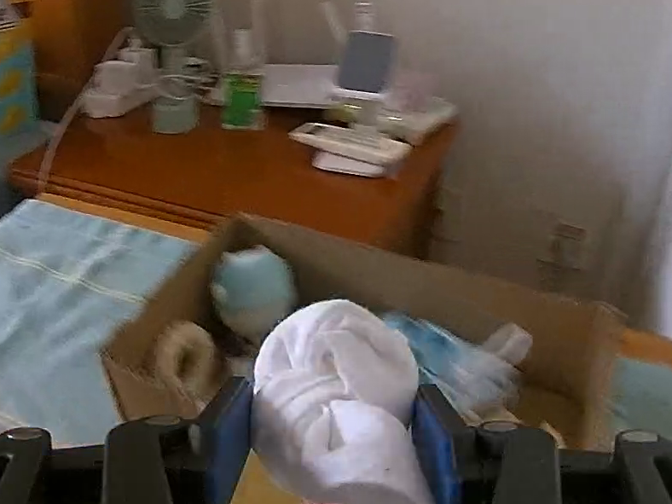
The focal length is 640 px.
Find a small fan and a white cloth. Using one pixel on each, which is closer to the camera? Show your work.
Small fan: at (173, 4), depth ≈ 73.5 cm
White cloth: at (334, 373), depth ≈ 12.9 cm
Compare the depths: 12.9 < 73.5
Closer to the camera: white cloth
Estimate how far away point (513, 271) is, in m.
1.01
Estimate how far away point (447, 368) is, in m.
0.28
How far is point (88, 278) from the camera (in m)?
0.43
